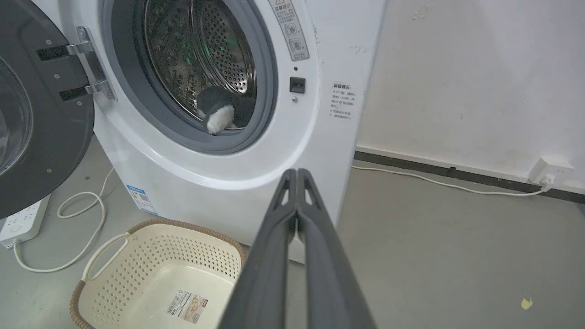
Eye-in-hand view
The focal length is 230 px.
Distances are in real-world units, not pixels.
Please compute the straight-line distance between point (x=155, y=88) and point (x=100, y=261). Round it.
50 cm.
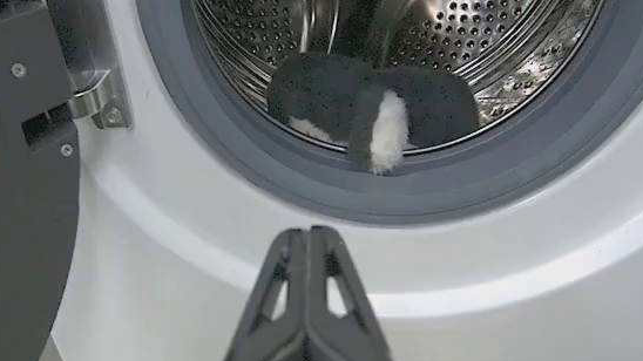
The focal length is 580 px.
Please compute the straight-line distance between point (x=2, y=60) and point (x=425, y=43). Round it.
36 cm.
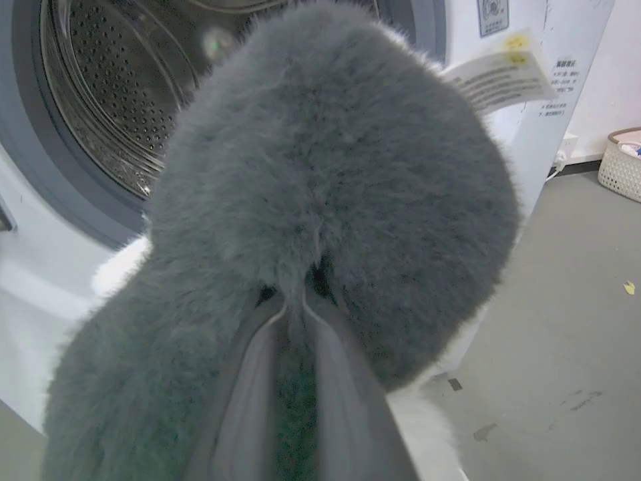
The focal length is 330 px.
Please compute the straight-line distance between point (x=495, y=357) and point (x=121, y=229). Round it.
64 cm.
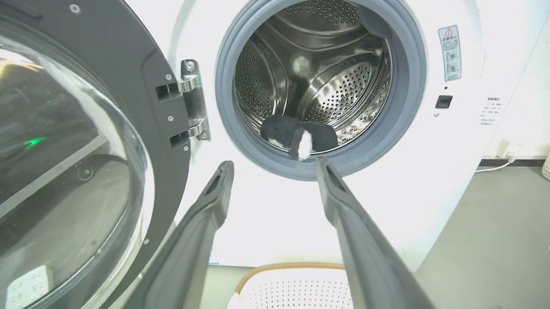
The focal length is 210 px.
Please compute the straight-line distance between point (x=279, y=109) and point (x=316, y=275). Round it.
39 cm.
